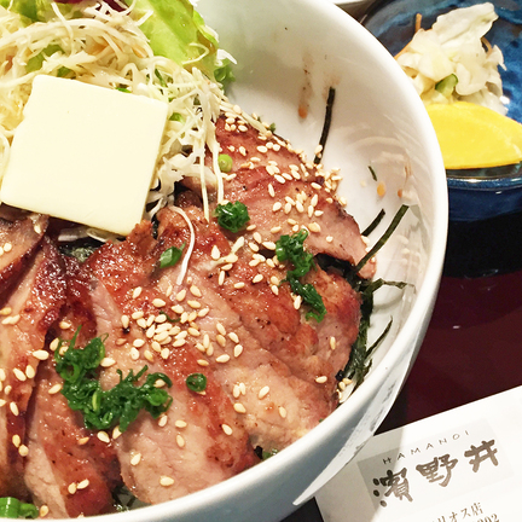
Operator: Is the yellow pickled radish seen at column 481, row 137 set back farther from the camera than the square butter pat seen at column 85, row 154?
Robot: Yes
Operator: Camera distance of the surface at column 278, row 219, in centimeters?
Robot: 21.1 cm.
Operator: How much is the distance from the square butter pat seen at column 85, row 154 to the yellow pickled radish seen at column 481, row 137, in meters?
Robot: About 0.159 m, straight-line.
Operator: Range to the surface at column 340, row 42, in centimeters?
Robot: I'd say 22.1 cm.
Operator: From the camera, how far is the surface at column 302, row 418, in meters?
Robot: Looks like 0.190 m.
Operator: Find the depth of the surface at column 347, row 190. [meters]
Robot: Somewhere near 0.243 m.
